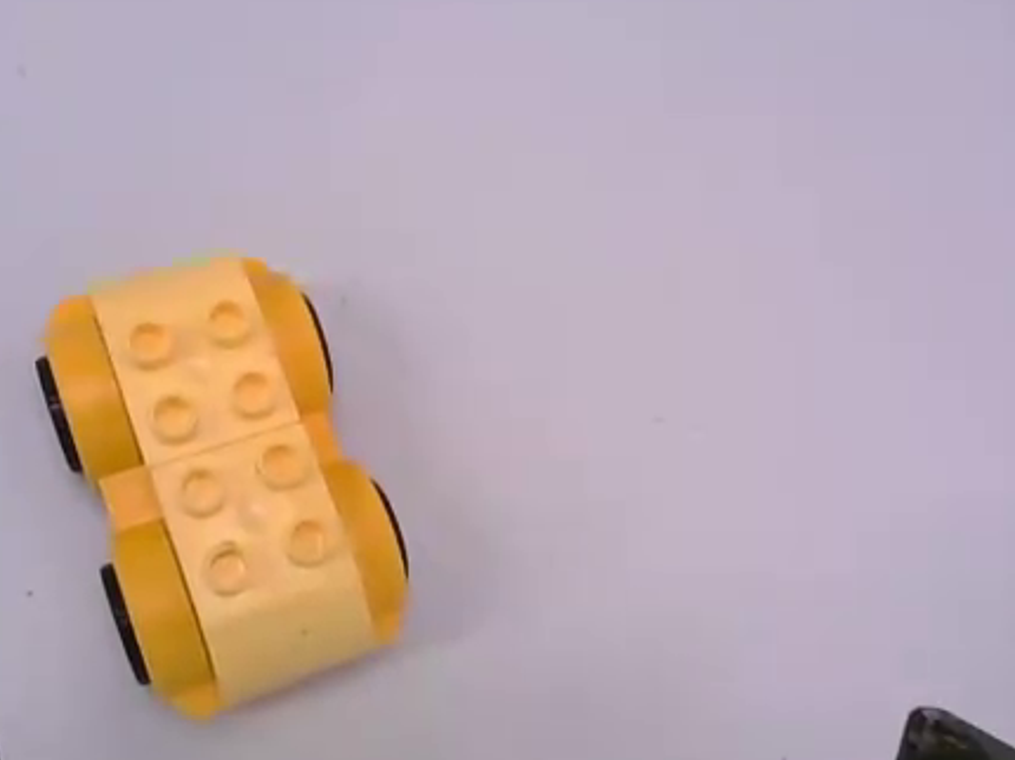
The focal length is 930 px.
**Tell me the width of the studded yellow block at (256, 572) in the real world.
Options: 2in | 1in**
2in

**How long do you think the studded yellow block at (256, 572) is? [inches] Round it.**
4in

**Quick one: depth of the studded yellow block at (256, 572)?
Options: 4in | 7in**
7in

